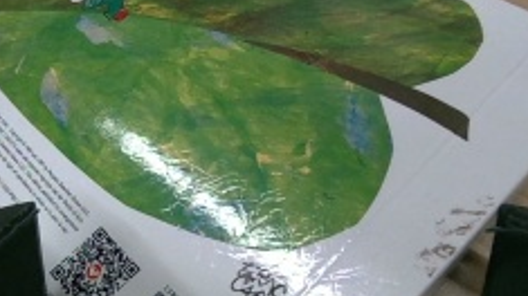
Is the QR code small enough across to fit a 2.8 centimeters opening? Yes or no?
yes
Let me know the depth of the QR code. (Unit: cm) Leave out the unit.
9.2
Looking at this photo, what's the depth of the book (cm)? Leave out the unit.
10.1
